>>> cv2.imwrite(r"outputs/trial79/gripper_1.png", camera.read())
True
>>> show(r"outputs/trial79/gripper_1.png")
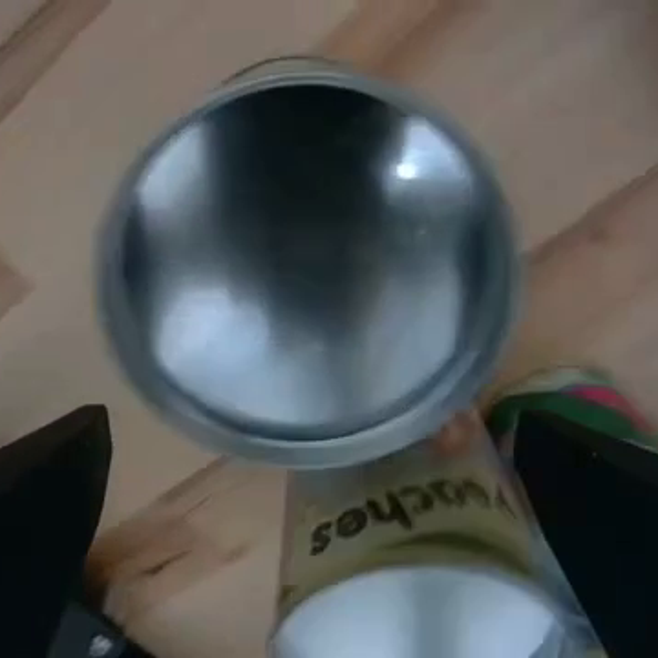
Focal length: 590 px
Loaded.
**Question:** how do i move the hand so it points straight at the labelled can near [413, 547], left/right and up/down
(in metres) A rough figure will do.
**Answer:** right: 0.02 / down: 0.03

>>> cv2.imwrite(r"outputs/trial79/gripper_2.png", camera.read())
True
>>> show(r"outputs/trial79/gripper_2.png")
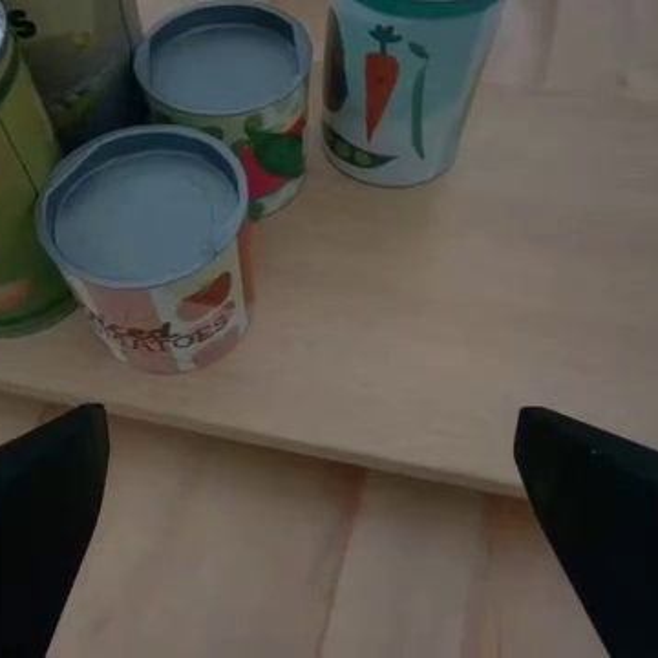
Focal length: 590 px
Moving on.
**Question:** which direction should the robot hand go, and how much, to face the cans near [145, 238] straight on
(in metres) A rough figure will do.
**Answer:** left: 0.05 / up: 0.02

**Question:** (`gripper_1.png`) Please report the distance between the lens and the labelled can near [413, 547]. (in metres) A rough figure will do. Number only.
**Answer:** 0.13

